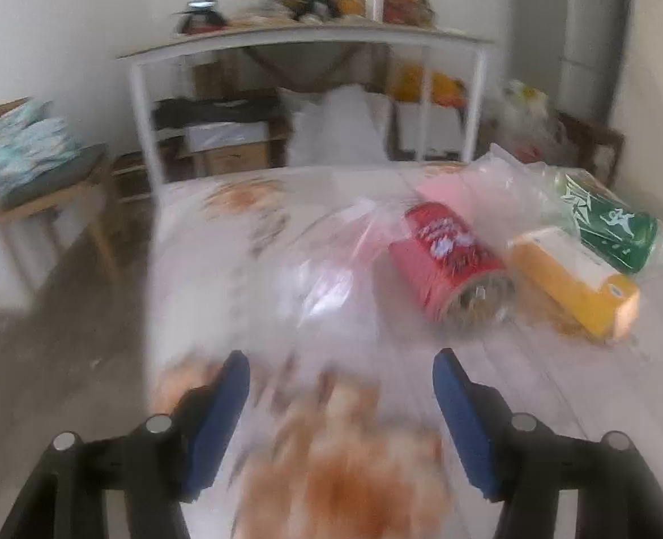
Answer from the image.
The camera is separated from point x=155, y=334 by 269 millimetres.
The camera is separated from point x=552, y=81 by 1540 millimetres.
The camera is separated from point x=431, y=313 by 219 millimetres.
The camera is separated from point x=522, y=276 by 284 millimetres.
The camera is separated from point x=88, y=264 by 1116 millimetres.
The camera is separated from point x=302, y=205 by 388 millimetres.
